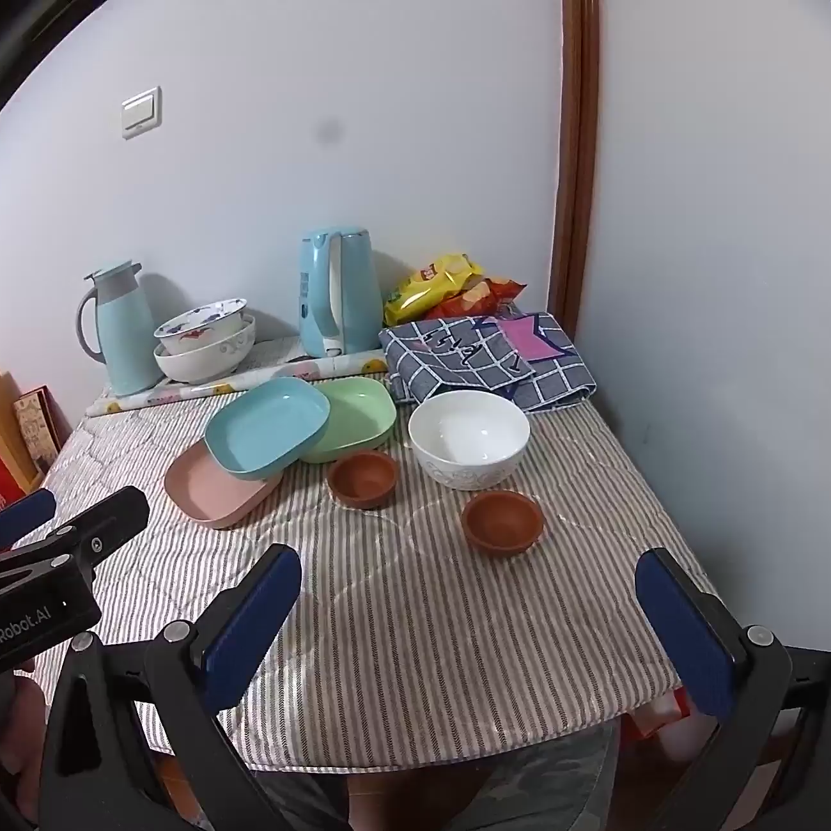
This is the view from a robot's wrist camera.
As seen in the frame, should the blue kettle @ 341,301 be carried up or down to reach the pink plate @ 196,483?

Down

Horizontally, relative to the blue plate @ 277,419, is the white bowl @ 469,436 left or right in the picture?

Right

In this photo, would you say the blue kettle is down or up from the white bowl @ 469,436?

Up

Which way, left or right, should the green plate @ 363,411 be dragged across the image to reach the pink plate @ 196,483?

Left

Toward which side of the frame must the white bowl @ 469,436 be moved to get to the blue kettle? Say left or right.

Left

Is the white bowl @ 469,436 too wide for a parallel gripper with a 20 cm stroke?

No

